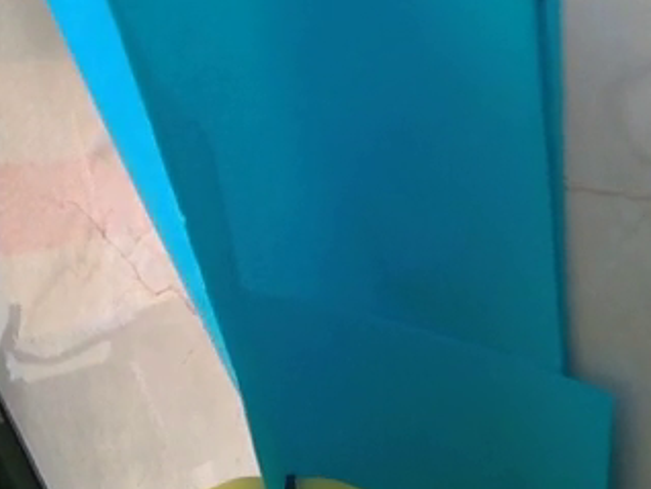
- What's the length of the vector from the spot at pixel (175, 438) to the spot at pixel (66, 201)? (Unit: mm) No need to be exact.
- 80 mm
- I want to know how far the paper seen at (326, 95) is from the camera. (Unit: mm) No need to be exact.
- 84 mm
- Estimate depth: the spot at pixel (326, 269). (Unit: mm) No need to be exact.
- 89 mm
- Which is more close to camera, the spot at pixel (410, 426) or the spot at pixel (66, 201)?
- the spot at pixel (410, 426)
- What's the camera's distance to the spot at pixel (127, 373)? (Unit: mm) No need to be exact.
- 207 mm
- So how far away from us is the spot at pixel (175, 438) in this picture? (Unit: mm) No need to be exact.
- 186 mm
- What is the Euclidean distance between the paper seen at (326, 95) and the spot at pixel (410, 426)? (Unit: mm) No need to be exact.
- 37 mm
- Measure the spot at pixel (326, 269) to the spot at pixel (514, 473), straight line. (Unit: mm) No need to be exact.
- 29 mm
